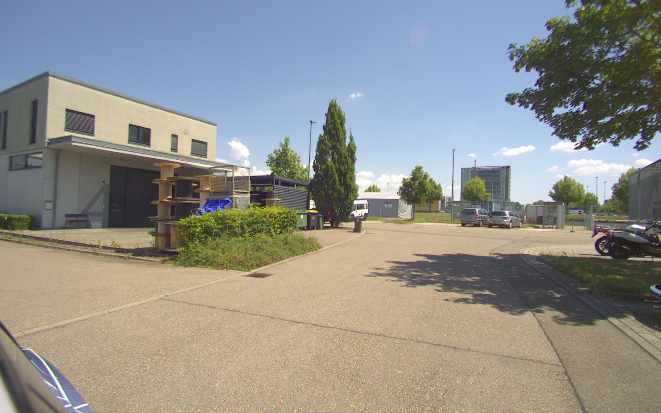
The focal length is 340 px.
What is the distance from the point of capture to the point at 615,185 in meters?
68.5

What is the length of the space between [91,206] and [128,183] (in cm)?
300

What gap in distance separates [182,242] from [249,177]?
11.7 feet

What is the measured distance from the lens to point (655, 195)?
1854 inches

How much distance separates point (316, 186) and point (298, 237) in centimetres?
1268

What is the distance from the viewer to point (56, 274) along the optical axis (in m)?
7.80

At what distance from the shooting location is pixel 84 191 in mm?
22059

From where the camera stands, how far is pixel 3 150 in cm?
2367

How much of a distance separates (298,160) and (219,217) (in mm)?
22509

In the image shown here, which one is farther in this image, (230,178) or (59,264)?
(230,178)

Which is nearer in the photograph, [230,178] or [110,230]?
[230,178]

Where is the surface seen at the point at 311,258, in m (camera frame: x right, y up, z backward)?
(-0.43, -1.57, -10.37)

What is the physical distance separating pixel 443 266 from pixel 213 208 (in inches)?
300

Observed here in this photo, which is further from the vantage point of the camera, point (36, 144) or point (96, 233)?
point (36, 144)

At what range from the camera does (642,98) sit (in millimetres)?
6956

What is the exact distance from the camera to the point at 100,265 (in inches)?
364

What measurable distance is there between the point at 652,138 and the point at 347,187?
16.7 meters

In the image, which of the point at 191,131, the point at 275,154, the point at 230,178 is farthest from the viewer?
the point at 275,154

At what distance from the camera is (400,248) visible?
13317mm

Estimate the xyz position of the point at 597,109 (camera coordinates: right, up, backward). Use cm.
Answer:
(685, 235, -865)

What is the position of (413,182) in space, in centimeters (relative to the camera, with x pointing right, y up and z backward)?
(956, 236, -3703)

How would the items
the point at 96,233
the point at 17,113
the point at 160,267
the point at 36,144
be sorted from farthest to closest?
the point at 17,113 → the point at 36,144 → the point at 96,233 → the point at 160,267

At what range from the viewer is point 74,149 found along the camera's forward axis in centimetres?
2007
